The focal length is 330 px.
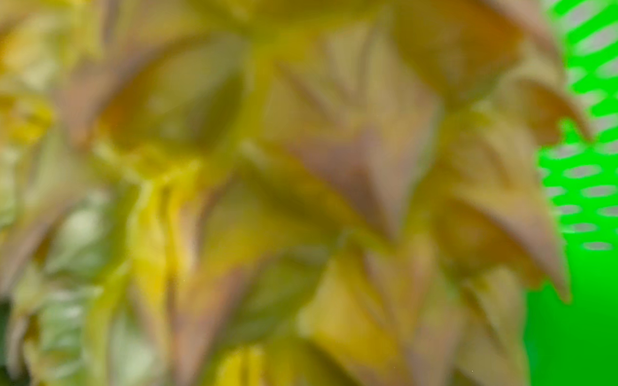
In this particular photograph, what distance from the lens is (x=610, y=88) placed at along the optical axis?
91 mm

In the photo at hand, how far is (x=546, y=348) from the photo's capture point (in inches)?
5.06

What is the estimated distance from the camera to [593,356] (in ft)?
0.39

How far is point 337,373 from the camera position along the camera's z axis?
0.05 meters

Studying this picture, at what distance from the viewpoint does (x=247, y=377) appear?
5.3cm

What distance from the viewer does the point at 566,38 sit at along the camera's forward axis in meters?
0.09
